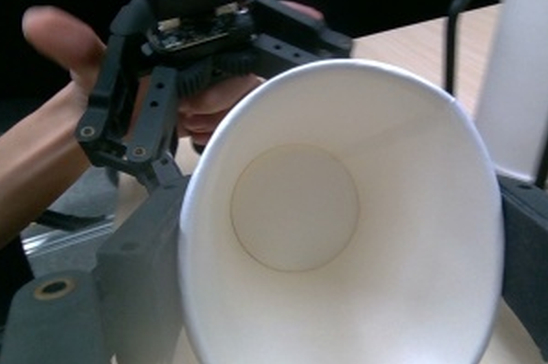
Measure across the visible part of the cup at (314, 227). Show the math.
Actual span ≈ 6.6 cm
Opposite edges: (181, 227), (501, 227)
Span in the image = 501 − 181 = 320 px
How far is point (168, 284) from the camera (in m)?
0.071
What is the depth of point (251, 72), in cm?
19.8
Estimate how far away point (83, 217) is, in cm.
120.5
